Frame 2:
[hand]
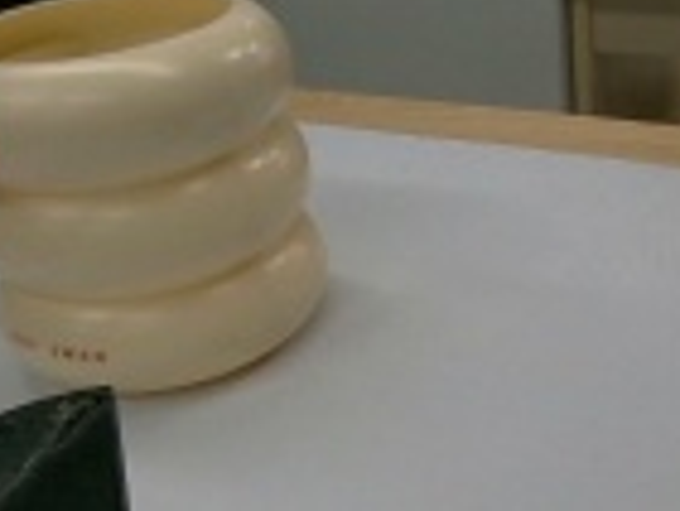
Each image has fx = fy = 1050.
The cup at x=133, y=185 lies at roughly two hundred ninety millimetres from the camera.
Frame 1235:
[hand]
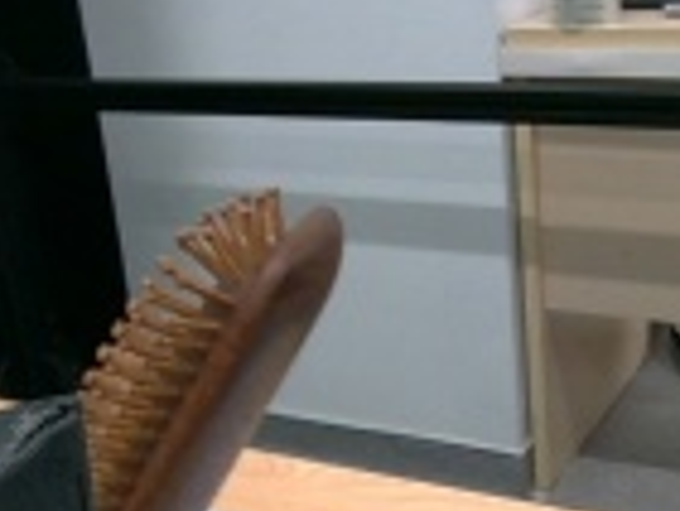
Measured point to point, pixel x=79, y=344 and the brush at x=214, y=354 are one thousand five hundred twenty-six millimetres apart.
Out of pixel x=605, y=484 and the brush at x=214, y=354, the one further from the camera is pixel x=605, y=484.
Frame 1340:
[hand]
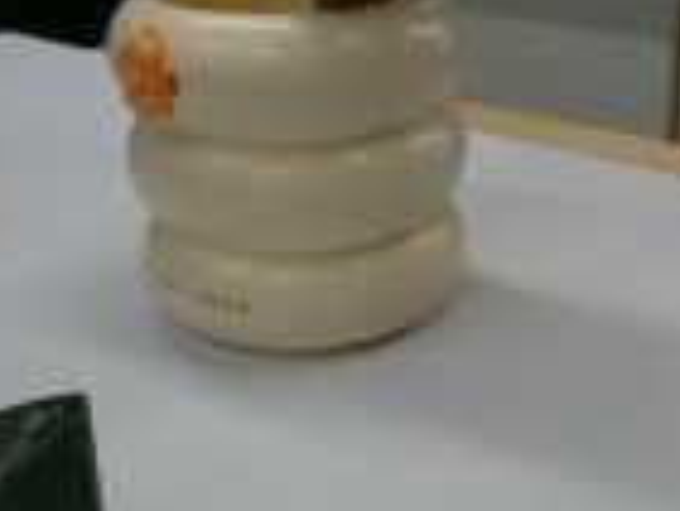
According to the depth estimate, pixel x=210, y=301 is three hundred ten millimetres from the camera.
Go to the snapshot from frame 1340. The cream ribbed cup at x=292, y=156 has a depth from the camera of two hundred ninety-three millimetres.
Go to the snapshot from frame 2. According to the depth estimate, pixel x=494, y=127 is five hundred nineteen millimetres from the camera.
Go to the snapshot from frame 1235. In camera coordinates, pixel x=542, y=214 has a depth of one thousand five hundred thirty-five millimetres.
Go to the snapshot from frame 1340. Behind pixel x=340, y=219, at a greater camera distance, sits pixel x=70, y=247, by one hundred six millimetres.
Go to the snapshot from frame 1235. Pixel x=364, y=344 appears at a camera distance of one thousand seven hundred twenty-three millimetres.
